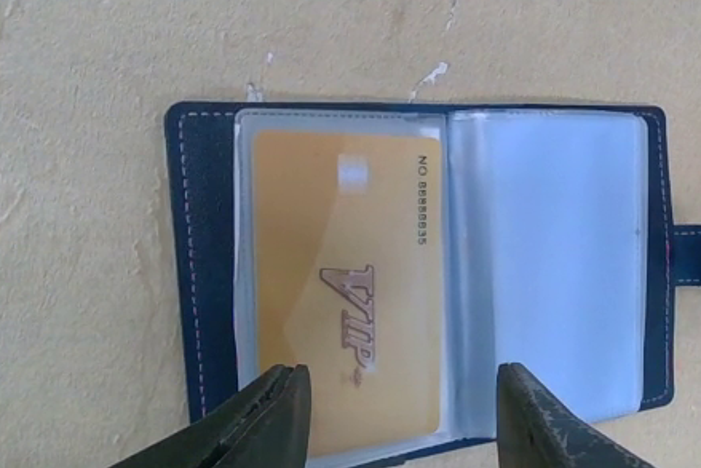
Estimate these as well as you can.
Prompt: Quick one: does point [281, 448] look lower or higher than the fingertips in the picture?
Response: lower

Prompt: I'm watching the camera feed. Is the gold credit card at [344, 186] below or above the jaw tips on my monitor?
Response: above

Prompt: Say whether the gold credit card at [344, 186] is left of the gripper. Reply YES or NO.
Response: YES

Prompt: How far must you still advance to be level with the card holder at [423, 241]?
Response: about 5.2 cm

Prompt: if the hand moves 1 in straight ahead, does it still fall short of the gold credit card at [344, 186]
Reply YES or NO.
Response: YES

